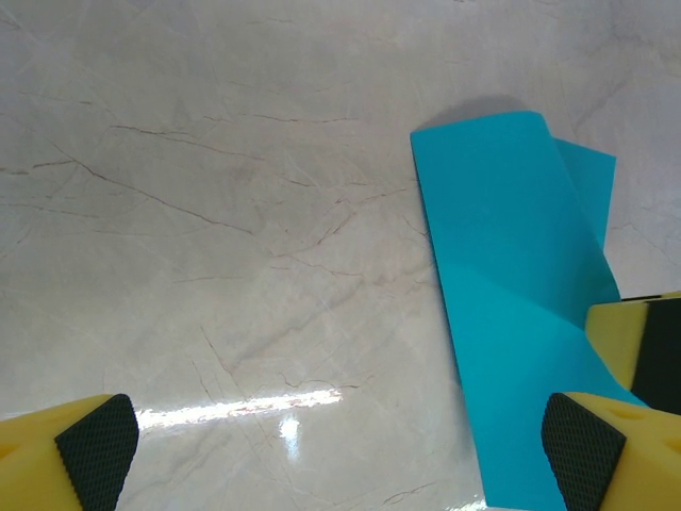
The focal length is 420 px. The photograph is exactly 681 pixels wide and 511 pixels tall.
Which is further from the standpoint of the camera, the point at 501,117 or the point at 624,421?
the point at 501,117

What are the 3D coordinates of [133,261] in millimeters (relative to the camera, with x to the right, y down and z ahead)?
(-65, 1, 134)

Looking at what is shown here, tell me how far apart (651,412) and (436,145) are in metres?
0.137

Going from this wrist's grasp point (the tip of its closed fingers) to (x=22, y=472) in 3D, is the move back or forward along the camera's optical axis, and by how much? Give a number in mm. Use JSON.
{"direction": "back", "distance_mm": 31}

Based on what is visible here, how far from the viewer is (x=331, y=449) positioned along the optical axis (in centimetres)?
18.3

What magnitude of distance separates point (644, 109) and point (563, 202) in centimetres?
16.0

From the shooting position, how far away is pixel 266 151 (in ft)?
0.498

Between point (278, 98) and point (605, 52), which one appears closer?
point (278, 98)

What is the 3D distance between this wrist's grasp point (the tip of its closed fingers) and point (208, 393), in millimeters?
76

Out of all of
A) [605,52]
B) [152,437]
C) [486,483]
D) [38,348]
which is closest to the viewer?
[38,348]

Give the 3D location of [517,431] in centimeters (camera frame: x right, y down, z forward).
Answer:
(9.1, 8.7, 20.6)

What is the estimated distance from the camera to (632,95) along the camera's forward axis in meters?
0.276

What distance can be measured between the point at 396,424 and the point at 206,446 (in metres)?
0.091

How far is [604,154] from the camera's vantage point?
0.266 metres

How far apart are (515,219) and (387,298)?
0.071 meters

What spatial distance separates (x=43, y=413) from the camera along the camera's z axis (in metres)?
0.080

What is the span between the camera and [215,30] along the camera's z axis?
138 millimetres

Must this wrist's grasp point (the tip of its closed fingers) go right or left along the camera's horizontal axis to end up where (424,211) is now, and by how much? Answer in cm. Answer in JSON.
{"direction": "right", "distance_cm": 4.1}

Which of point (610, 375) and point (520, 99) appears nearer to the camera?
point (610, 375)

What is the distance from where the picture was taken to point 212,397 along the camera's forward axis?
0.499 ft

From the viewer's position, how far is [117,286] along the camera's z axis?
0.433 ft

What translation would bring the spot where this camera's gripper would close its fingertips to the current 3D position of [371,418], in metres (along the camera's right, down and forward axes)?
(0.017, 0.040, 0.100)

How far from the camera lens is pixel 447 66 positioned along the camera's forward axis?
0.191 m

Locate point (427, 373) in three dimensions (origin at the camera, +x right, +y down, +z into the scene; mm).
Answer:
(46, 58, 208)

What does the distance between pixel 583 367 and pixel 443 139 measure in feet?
0.409

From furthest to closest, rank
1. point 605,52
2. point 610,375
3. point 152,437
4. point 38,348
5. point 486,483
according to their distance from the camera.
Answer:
point 605,52, point 486,483, point 610,375, point 152,437, point 38,348

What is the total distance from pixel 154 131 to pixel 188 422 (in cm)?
10.1
